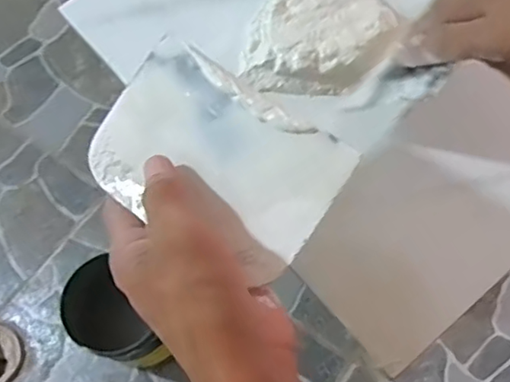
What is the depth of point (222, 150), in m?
0.308
